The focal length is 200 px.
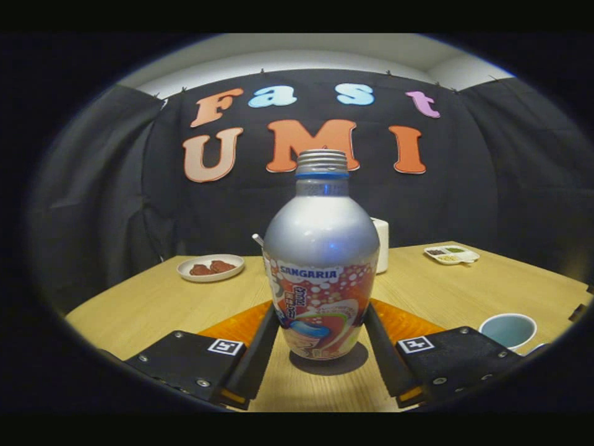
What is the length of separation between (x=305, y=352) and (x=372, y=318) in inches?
2.29

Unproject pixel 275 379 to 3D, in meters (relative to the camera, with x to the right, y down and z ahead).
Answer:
(-0.028, 0.186, 0.149)

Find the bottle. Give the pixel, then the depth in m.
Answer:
(321, 266), 0.090 m

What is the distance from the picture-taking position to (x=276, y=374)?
15.7 centimetres

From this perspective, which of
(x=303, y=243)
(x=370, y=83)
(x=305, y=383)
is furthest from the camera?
(x=370, y=83)

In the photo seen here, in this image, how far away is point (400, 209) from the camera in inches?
26.24

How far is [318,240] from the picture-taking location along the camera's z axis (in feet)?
0.299

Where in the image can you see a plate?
(210, 268)

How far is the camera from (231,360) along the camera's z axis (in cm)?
6.3

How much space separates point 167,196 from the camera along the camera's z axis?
77.0cm

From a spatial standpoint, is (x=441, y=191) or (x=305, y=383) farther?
(x=441, y=191)

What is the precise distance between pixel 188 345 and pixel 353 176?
0.697m

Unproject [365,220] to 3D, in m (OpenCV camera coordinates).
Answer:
(0.036, -0.002, 0.102)

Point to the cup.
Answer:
(507, 330)

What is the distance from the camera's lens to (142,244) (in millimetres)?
723

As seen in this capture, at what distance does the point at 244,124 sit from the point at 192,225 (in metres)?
0.517

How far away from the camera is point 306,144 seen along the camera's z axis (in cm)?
66.9

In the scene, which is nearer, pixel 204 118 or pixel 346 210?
pixel 346 210

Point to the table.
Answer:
(161, 303)

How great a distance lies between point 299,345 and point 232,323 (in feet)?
0.170

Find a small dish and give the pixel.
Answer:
(451, 253)

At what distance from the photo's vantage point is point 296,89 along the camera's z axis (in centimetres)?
63.4
